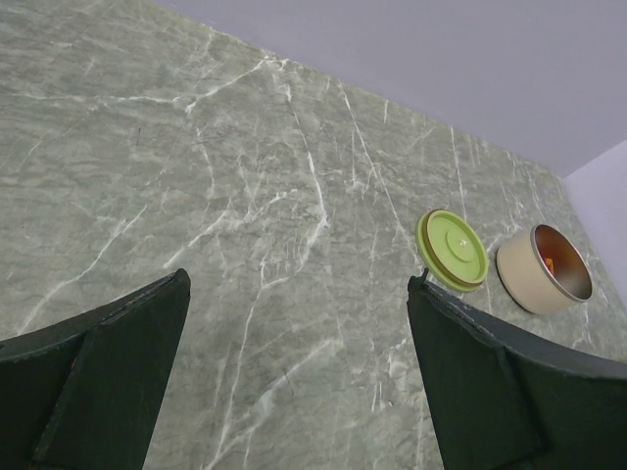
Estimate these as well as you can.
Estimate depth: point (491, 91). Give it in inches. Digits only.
24.9

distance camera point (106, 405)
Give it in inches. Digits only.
3.6

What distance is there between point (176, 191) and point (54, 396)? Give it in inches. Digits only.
11.2

